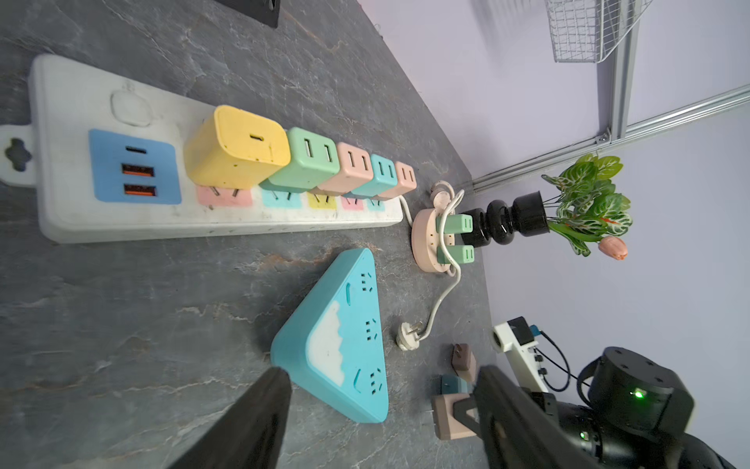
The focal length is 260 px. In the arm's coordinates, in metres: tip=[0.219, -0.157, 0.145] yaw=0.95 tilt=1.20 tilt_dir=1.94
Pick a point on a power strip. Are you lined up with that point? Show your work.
Power strip: at (121, 221)
Where the gripper would land if lowered straight down: (207, 371)
Gap right in the picture ≈ -0.067 m
Gap up in the picture ≈ 0.063 m
Picture right, in the arm's axes = (cos(yaw), sin(yaw)) = (cos(0.95), sin(0.95)) = (0.582, 0.813)
Picture up, in the arm's axes = (-sin(yaw), cos(yaw)) = (-0.813, 0.582)
Move = gap right × picture right + gap up × picture up = -0.067 × (0.582, 0.813) + 0.063 × (-0.813, 0.582) = (-0.090, -0.018) m
New position = tip + move = (0.219, -0.157) + (-0.090, -0.018) = (0.129, -0.175) m
Length of the move = √((-0.090)² + (-0.018)²) = 0.092 m
Lined up (within 0.02 m)? 0.092 ≥ 0.02, so no
